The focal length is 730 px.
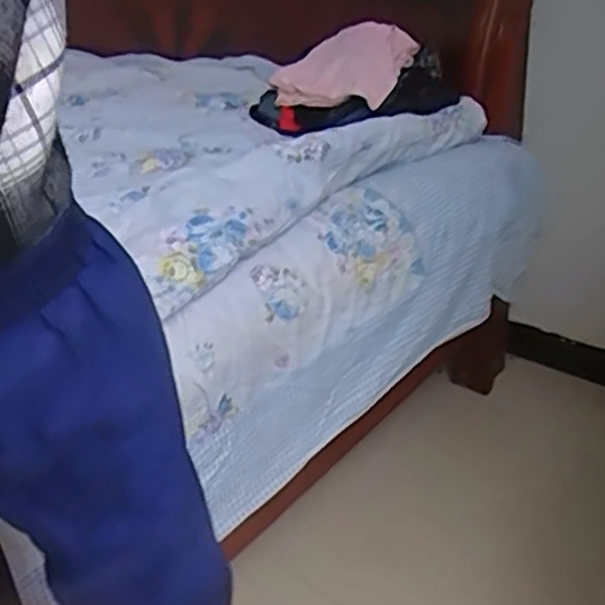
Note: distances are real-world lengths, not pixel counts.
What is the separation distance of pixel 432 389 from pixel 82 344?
4.655 ft

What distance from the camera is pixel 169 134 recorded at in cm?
128.1

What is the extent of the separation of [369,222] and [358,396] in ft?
0.841

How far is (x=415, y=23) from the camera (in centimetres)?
144.1

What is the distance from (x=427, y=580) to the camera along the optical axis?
126.4 centimetres

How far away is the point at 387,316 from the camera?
109.3cm

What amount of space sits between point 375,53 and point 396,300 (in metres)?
0.476

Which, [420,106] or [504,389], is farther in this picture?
[504,389]

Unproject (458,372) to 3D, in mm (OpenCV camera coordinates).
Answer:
(353, 159, 1690)

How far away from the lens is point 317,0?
63.38 inches

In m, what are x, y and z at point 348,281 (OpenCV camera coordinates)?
(0.062, -0.029, 1.013)

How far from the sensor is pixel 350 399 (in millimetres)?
1079

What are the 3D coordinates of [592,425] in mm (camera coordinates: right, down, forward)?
(617, 261, 1603)

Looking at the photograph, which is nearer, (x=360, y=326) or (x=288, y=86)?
(x=360, y=326)

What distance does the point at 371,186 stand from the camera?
1113mm

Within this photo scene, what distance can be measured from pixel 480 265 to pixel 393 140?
0.874ft

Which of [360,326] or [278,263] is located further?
[360,326]

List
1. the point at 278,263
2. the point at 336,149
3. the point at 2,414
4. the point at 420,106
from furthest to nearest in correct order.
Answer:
the point at 420,106
the point at 336,149
the point at 278,263
the point at 2,414

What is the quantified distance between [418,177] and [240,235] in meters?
0.382

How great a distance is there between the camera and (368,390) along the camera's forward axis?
3.615ft

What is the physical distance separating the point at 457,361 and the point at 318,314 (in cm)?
80.7

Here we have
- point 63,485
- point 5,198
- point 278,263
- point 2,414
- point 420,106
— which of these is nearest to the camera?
point 5,198

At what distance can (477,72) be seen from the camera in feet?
4.381
